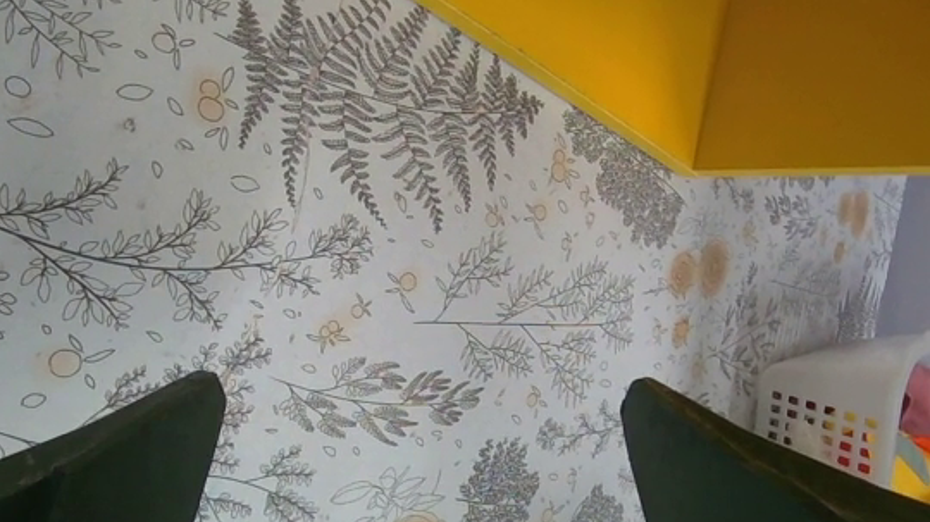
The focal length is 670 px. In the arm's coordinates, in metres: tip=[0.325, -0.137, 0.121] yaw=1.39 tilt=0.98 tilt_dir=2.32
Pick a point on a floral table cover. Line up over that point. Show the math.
Floral table cover: pixel (176, 145)
Going straight down, the gripper lands at: (205, 323)
Gap right in the picture ≈ -0.008 m
Gap up in the picture ≈ 0.060 m
Picture right, in the arm's axes = (cos(yaw), sin(yaw)) = (cos(1.39), sin(1.39)) = (0.180, 0.984)
Picture up, in the arm's axes = (-sin(yaw), cos(yaw)) = (-0.984, 0.180)
Move = gap right × picture right + gap up × picture up = -0.008 × (0.180, 0.984) + 0.060 × (-0.984, 0.180) = (-0.060, 0.003) m
Target = tip + move = (0.325, -0.137) + (-0.060, 0.003) = (0.265, -0.134) m
Distance to move = √((-0.060)² + 0.003²) = 0.060 m
Lined up already (within 0.02 m)? 0.060 ≥ 0.02, so no
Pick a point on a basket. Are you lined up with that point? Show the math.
Basket: pixel (830, 400)
Going straight down, the gripper lands at: (205, 323)
Gap right in the picture ≈ 0.416 m
Gap up in the picture ≈ -0.092 m
Picture right, in the arm's axes = (cos(yaw), sin(yaw)) = (cos(1.39), sin(1.39)) = (0.180, 0.984)
Picture up, in the arm's axes = (-sin(yaw), cos(yaw)) = (-0.984, 0.180)
Move = gap right × picture right + gap up × picture up = 0.416 × (0.180, 0.984) + (-0.092) × (-0.984, 0.180) = (0.165, 0.393) m
Target = tip + move = (0.325, -0.137) + (0.165, 0.393) = (0.490, 0.256) m
Distance to move = √(0.165² + 0.393²) = 0.426 m
Lined up (within 0.02 m)? 0.426 ≥ 0.02, so no
